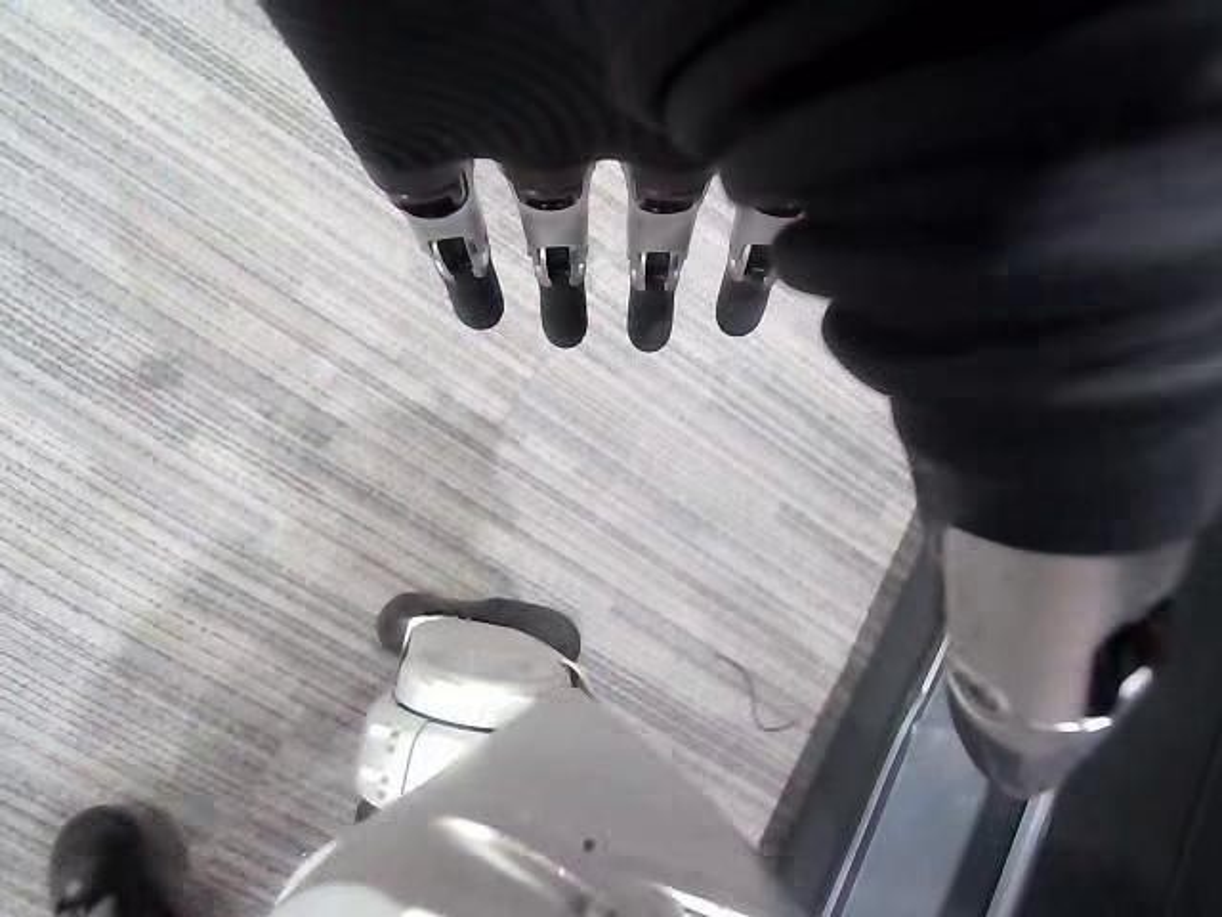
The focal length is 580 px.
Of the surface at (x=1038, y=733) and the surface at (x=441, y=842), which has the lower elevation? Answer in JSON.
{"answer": "surface at (x=441, y=842)"}

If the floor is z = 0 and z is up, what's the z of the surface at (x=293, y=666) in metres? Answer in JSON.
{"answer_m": 0.000}

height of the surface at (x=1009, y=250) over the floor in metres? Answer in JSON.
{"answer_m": 0.536}

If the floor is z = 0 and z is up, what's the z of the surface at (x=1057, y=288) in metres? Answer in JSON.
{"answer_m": 0.536}

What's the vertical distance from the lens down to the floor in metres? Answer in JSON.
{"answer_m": 0.577}

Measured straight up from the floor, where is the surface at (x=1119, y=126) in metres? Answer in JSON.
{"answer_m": 0.545}

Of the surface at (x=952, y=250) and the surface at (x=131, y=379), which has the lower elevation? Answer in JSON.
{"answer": "surface at (x=131, y=379)"}

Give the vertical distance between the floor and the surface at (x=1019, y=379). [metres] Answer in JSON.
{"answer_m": 0.529}

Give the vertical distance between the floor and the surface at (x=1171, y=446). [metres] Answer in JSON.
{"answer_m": 0.532}

